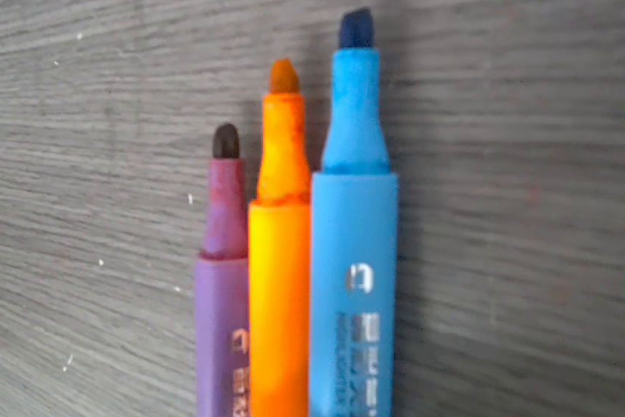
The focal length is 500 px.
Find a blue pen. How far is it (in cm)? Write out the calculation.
Location: (357, 186)
Opposite edges: (310, 330), (393, 332)
Size in the image = sqrt((393 - 310)^2 + (332 - 330)^2) = 83 px
True size: about 1.5 cm
Depth = focal length * true size / size in the image = 500 * 1.5 / 83 = 9.0 cm
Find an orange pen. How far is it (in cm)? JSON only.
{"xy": [282, 195], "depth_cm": 9.4}
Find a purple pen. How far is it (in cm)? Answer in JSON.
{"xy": [223, 273], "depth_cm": 10.5}
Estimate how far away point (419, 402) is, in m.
0.096
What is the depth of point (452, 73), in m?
0.085
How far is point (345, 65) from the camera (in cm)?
8.5
